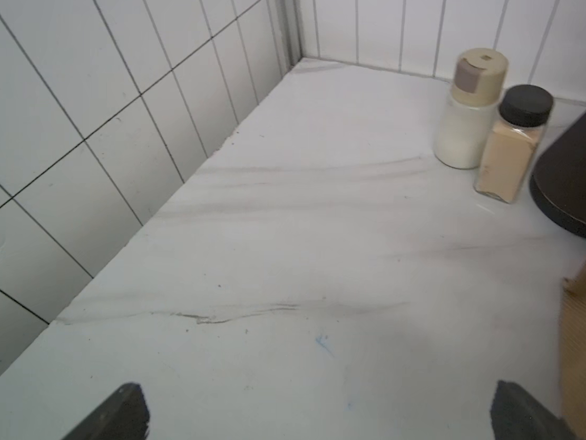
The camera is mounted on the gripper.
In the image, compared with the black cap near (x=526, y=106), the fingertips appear lower.
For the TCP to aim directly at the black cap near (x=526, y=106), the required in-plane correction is 186 millimetres right and 14 millimetres up.
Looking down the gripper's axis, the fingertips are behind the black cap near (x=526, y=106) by 244 millimetres.
